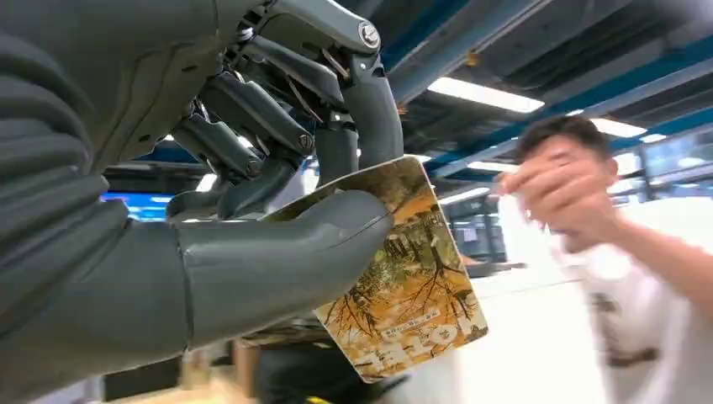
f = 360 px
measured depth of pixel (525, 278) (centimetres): 35.6
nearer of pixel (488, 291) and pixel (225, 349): pixel (488, 291)
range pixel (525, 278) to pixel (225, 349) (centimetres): 89.3
